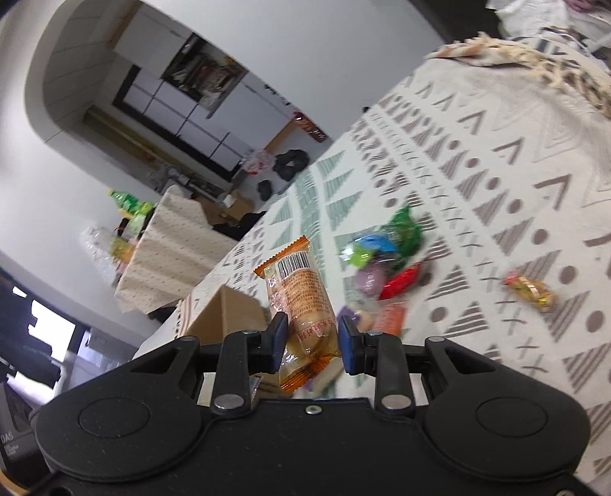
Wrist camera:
(1) Which one is deeper in the image, the point at x=234, y=279 or the red candy located at x=401, y=282?
Solution: the point at x=234, y=279
(2) The point at x=102, y=186 is how far from the camera (inches)?
Solution: 59.3 inches
(3) Which is farther away in this picture, the point at x=373, y=57 or the point at x=130, y=118?
Solution: the point at x=130, y=118
(4) Does the box located at x=225, y=316 or the orange wrapped cake located at x=301, y=301 sit farther from the camera?
Solution: the box
(5) Give me the depth of the point at x=486, y=242. In inches, please.
Solution: 9.6 inches
